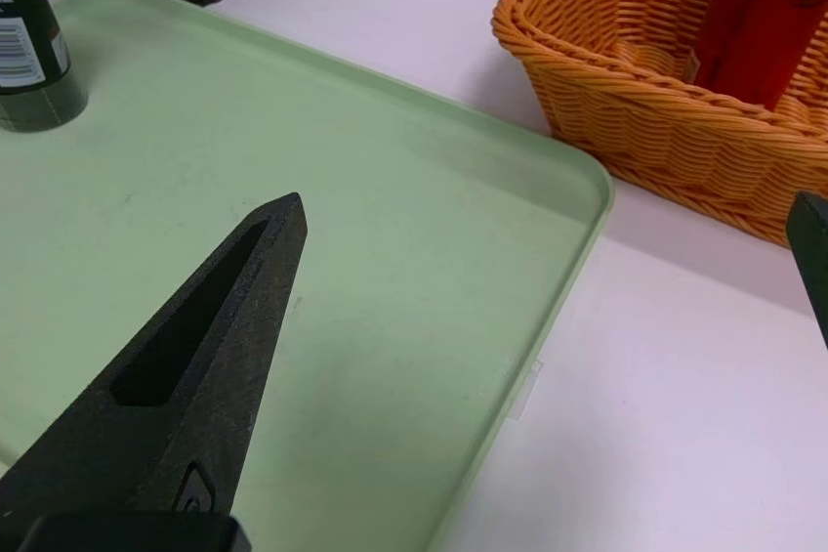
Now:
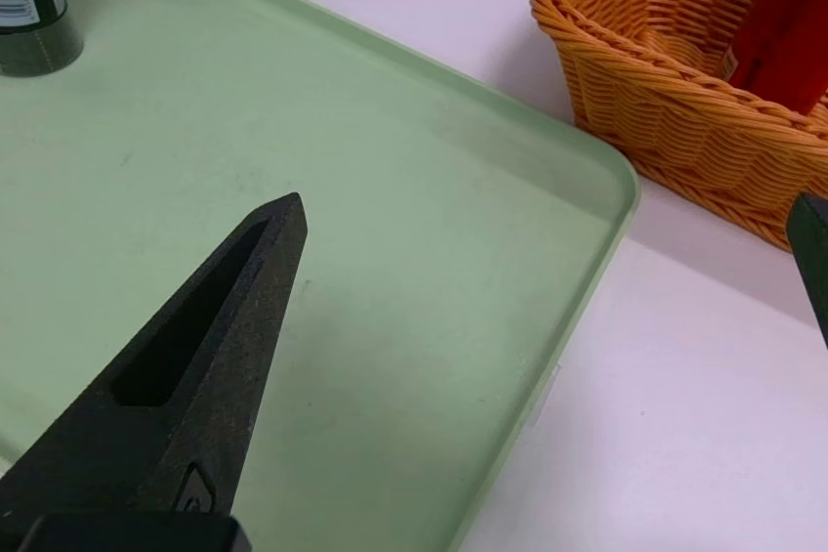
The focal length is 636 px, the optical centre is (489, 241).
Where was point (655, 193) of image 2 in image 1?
[631, 194]
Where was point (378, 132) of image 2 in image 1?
[363, 157]
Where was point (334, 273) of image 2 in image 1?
[324, 289]
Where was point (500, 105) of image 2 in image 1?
[477, 122]
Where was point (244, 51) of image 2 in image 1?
[236, 92]
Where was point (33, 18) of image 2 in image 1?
[39, 77]
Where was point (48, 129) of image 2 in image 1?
[57, 177]
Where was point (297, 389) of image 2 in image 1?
[291, 398]
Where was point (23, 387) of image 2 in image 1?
[38, 411]
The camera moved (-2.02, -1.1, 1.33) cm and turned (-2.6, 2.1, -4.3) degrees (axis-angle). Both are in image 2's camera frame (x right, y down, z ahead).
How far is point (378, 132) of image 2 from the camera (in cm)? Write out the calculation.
Match in image 1: (363, 157)
Lens distortion: small
With the camera's turn undone = (363, 157) rotated by (2.6, -2.1, 4.3) degrees = (345, 116)
Shift in x = 345 - 378 = -33 px
Pixels from centre = 345 - 489 = -144 px
Depth = (focal length * move right - pixels from centre * move ahead) / shift = (636 * (-2.02) - (-144) * 1.33) / (-33) = (-1284.72 - (-191.52)) / (-33) = -1093.2 / (-33) = 33.1 cm
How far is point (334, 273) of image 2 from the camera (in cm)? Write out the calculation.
Match in image 1: (324, 289)
Lens distortion: small
With the camera's turn undone = (324, 289) rotated by (2.6, -2.1, 4.3) degrees = (297, 247)
Shift in x = 297 - 334 = -37 px
Pixels from centre = 297 - 489 = -192 px
Depth = (focal length * move right - pixels from centre * move ahead) / shift = (636 * (-2.02) - (-192) * 1.33) / (-37) = (-1284.72 - (-255.36)) / (-37) = -1029.36 / (-37) = 27.8 cm
